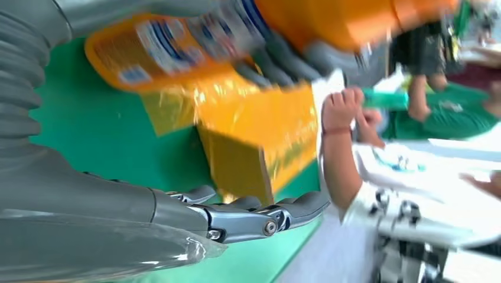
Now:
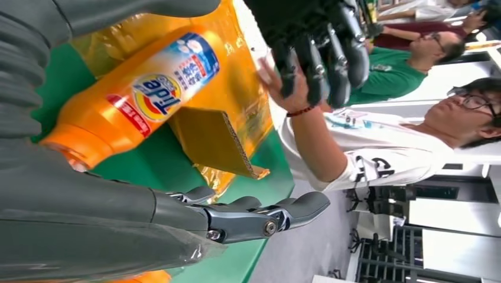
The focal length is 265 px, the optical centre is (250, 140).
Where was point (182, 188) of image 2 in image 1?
hidden
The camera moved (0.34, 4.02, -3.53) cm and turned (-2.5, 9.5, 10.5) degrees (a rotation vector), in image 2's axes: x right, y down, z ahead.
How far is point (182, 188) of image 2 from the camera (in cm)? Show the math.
Match in image 1: hidden, so can't triangulate
Depth by eye ~ 41.7 cm
